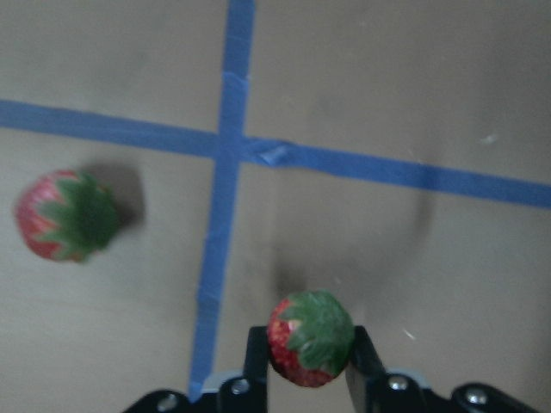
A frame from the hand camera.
Not the pixel distance, the real one: how far is point x=287, y=392 from point x=95, y=320? A rough figure will do. ~95 millimeters
What is the Euclidean distance between point x=339, y=333 and point x=325, y=158? A rough figure will do. Looks like 74 millimeters.
Please give distance of point x=90, y=333 from point x=434, y=360. A rough figure will do. Around 160 millimeters.
Find the depth of point x=90, y=333. A rough figure will do. It's about 182 millimeters away.
If I'm looking through this camera, how far away is point x=339, y=333? A rough figure will do. About 138 millimeters from the camera.
